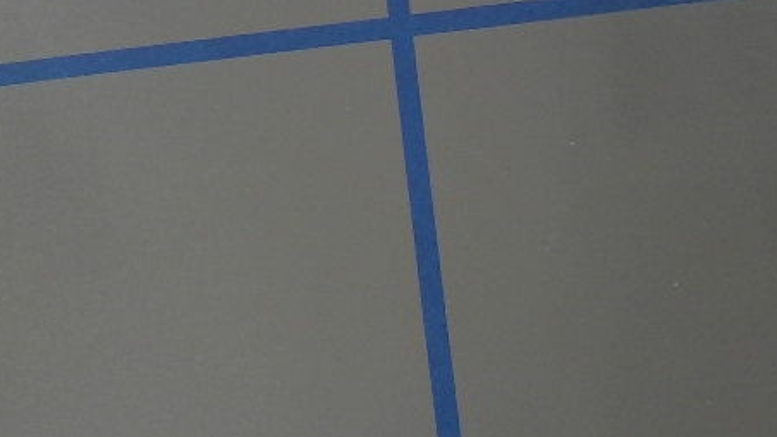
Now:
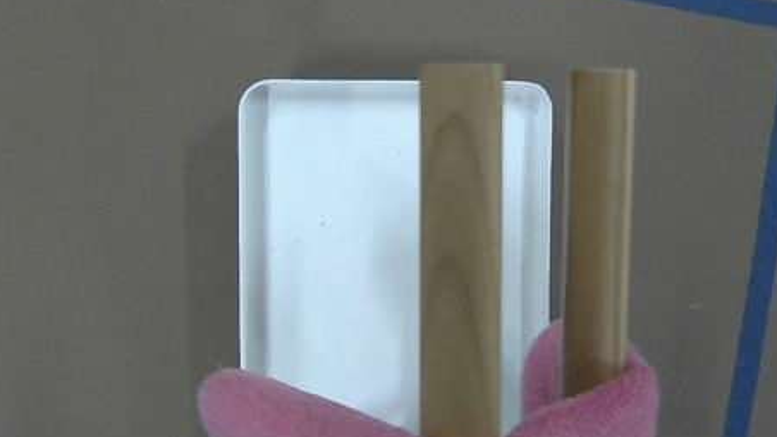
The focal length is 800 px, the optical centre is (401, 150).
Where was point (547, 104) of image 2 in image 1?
out of view
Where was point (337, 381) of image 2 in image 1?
out of view
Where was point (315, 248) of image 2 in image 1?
out of view
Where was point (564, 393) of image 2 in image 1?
out of view
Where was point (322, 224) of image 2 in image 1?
out of view
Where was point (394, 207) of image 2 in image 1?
out of view
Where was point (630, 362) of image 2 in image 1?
out of view
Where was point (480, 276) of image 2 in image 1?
out of view
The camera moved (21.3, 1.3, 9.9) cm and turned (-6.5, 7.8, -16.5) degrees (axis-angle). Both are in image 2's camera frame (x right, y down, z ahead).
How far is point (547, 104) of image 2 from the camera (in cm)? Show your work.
Match in image 1: out of view, so can't triangulate
Estimated depth ≈ 28.5 cm
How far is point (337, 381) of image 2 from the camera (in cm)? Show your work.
Match in image 1: out of view, so can't triangulate
Estimated depth ≈ 27.9 cm
